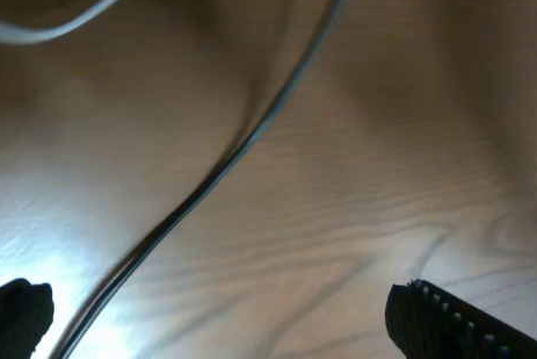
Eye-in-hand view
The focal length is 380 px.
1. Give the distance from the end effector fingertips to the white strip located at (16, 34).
roughly 13.2 centimeters
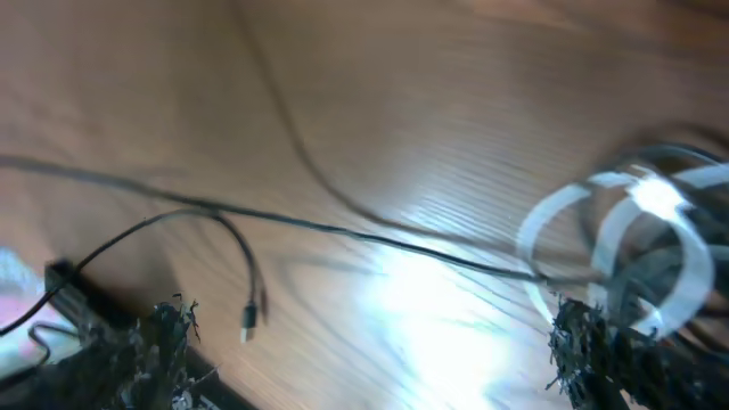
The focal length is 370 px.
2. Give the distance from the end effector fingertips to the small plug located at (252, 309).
roughly 27.2 centimeters
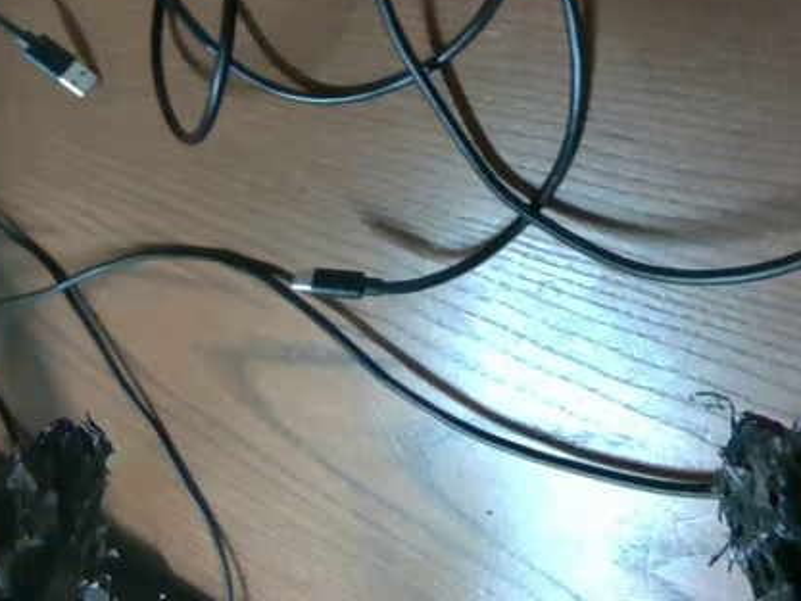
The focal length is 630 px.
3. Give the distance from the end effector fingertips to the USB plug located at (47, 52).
roughly 27.5 centimeters
